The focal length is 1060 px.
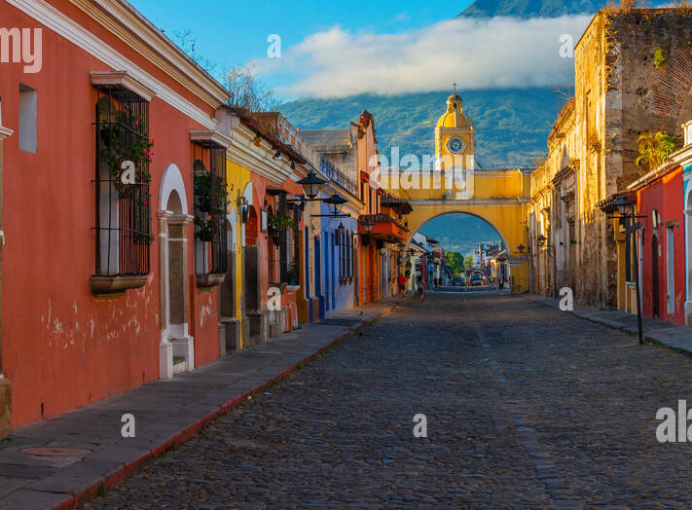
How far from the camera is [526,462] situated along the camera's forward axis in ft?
23.7

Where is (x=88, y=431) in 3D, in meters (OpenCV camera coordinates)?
(-1.97, 1.35, 8.35)

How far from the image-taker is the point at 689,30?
94.9 ft

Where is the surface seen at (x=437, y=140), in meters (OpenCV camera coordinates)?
(6.34, -7.93, 72.81)

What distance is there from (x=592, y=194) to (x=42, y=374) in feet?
85.6

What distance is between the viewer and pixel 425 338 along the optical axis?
21166mm

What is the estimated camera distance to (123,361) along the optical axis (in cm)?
1141

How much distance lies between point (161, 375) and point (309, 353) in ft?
12.2

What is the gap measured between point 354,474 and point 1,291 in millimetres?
3067

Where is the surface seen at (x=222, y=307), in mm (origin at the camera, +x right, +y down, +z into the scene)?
(-1898, 799, 16559)

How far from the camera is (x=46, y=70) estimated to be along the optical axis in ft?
30.6

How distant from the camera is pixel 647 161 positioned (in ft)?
97.2

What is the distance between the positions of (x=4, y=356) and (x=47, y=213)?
5.28 feet

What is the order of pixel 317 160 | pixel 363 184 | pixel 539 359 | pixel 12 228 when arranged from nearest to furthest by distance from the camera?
pixel 12 228
pixel 539 359
pixel 317 160
pixel 363 184

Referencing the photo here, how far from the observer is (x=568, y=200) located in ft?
132

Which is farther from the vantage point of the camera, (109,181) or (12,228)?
(109,181)

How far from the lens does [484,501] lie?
6.00m

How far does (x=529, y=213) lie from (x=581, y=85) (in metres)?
27.8

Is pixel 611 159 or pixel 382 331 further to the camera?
pixel 611 159

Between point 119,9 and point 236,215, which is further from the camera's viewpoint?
point 236,215

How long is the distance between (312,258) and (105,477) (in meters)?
21.3

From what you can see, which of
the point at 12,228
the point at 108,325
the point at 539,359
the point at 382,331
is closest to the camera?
the point at 12,228

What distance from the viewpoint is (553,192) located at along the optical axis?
153 ft
